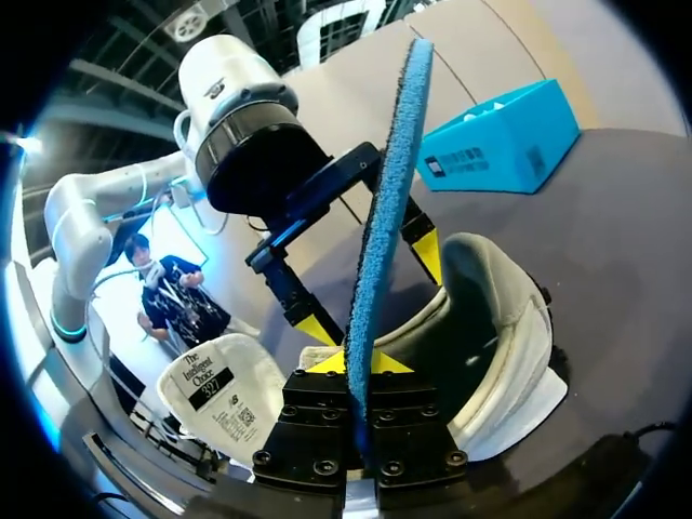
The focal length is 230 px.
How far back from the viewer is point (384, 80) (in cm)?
133.6

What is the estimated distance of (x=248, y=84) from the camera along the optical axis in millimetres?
117

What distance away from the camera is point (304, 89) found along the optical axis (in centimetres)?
129.0

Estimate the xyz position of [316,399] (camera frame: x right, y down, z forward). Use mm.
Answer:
(-16, 48, 71)

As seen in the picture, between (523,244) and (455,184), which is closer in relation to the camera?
(523,244)

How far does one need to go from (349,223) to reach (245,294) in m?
1.06

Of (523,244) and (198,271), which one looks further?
(198,271)

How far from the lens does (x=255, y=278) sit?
1.78 metres

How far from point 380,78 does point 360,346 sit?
6.408ft

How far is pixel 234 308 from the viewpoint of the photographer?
1703mm

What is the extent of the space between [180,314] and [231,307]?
570mm

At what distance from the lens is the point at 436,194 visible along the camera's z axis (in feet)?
1.79

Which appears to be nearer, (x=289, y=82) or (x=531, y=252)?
(x=531, y=252)

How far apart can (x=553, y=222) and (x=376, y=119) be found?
1.67m

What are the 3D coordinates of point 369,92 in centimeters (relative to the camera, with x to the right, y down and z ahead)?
(6.2, -134.3, 138.9)

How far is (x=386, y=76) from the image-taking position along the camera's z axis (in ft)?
4.31

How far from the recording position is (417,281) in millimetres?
315

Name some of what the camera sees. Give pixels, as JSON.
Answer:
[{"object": "insole", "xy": [384, 207]}]
